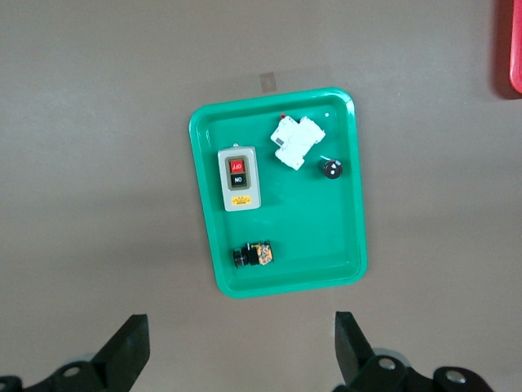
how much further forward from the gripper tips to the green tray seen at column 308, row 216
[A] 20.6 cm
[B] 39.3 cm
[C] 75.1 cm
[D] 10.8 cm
B
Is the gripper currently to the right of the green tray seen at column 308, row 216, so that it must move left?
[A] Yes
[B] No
B
